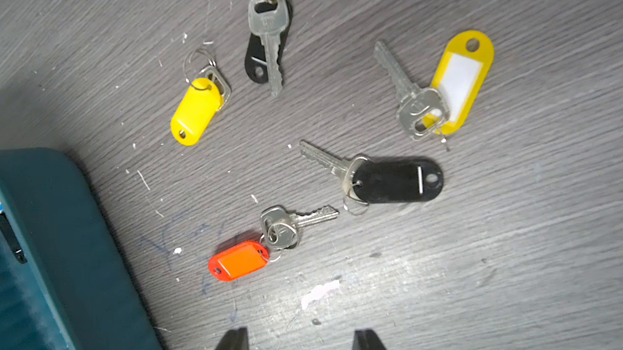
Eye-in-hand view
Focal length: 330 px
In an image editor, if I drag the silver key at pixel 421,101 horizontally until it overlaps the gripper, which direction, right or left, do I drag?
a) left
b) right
a) left

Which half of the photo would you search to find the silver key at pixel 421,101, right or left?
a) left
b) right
b) right

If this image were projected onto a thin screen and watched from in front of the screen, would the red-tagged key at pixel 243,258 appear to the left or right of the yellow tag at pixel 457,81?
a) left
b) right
a) left

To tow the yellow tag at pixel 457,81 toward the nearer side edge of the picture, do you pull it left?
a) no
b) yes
a) no

